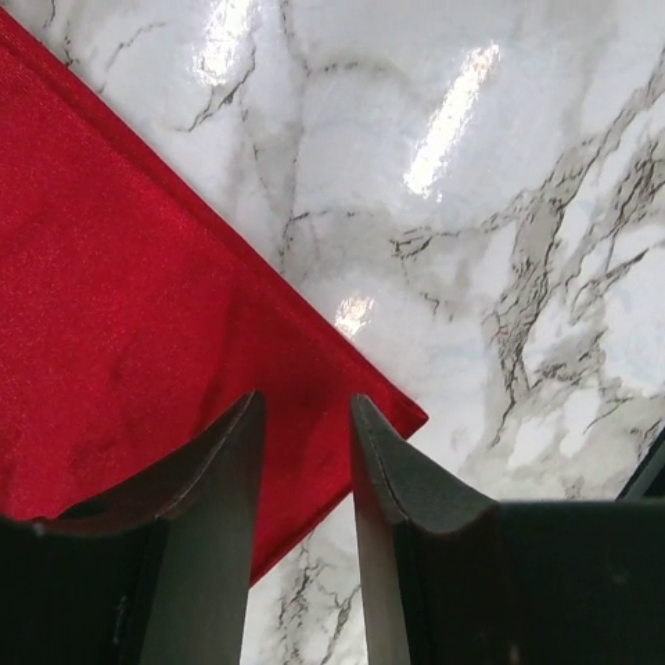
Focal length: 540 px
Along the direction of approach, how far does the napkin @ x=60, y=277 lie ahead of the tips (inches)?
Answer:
Around 1.3in forward.
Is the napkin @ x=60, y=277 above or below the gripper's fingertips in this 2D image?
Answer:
The napkin @ x=60, y=277 appears above the gripper's fingertips in the 2D image.
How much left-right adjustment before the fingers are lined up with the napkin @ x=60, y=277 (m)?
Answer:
From here, 0.070m left.
